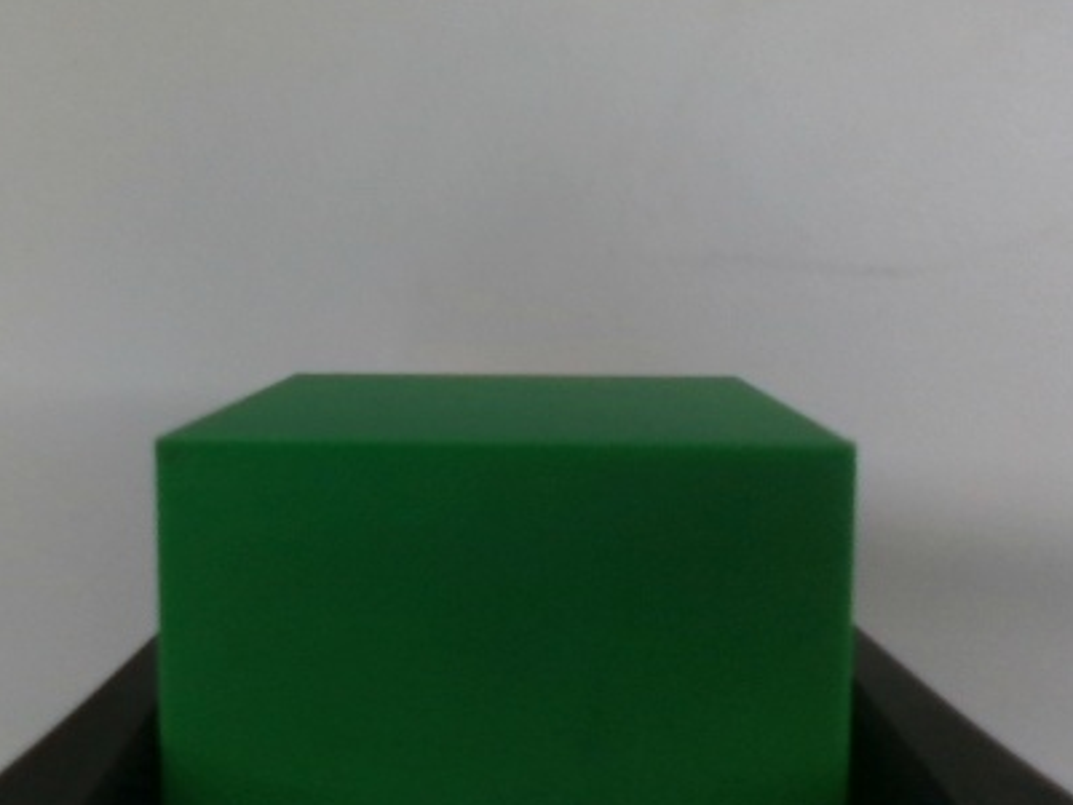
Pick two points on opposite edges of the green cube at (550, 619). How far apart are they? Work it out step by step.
Physical size ≈ 5.4 cm
Endpoints: (161, 619), (849, 619)
Size in pixels = 849 - 161 = 688 px
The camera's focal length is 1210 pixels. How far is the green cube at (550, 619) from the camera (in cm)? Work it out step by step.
Depth = focal length · physical size / size in pixels = 1210 · 5.4 / 688 = 9.5 cm
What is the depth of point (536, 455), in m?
0.094
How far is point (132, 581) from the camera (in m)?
0.193
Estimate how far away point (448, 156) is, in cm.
18.7
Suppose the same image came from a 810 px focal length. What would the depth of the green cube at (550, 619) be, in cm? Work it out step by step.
Depth = focal length · physical size / size in pixels = 810 · 5.4 / 688 = 6.4 cm
